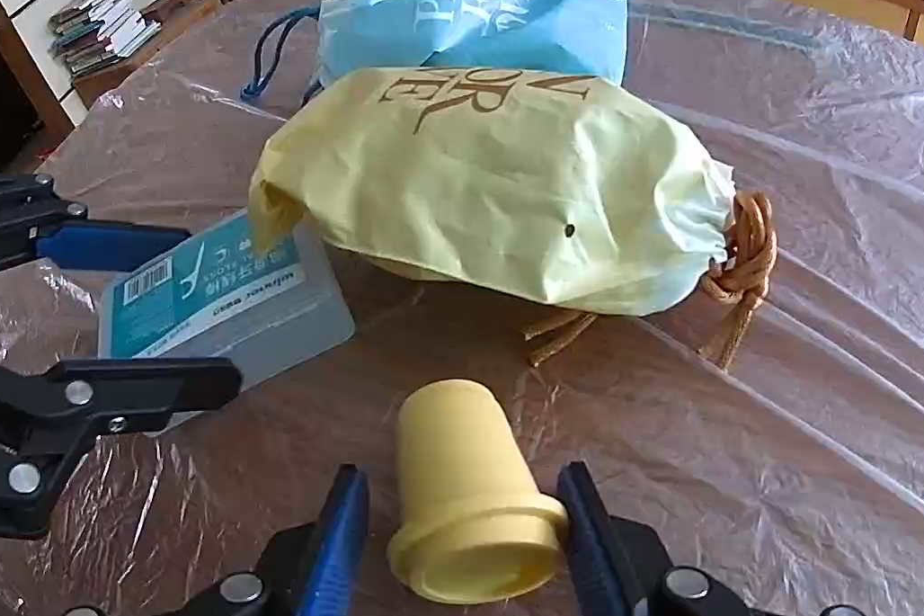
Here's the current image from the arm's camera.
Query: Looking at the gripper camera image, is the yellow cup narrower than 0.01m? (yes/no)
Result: no
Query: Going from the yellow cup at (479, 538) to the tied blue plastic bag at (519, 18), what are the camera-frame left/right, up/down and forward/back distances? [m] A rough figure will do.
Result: right by 0.02m / up by 0.16m / forward by 0.09m
